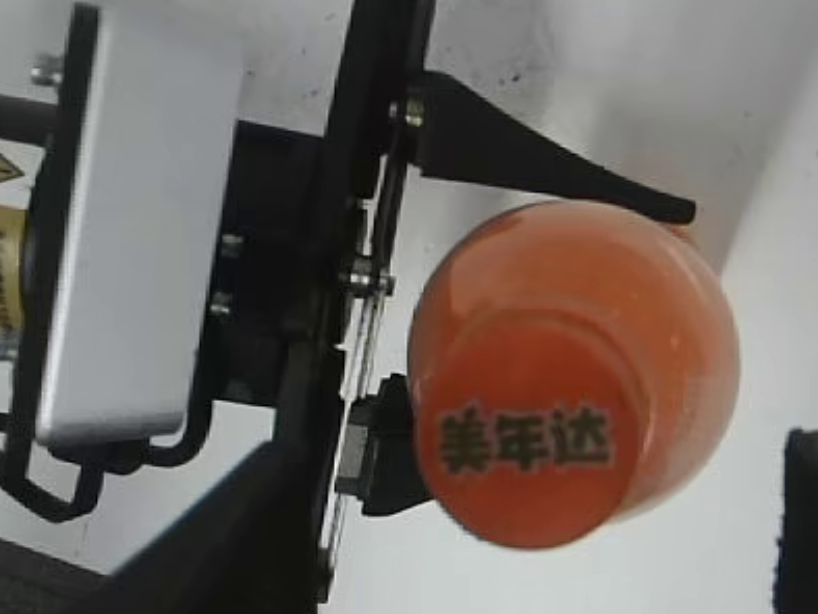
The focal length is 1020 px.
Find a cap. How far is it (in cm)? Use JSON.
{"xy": [528, 420], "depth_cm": 12.8}
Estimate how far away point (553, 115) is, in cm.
36.6
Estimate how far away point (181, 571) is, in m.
0.09
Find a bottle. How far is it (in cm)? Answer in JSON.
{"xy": [576, 341], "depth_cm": 13.0}
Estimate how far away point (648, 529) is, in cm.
37.3
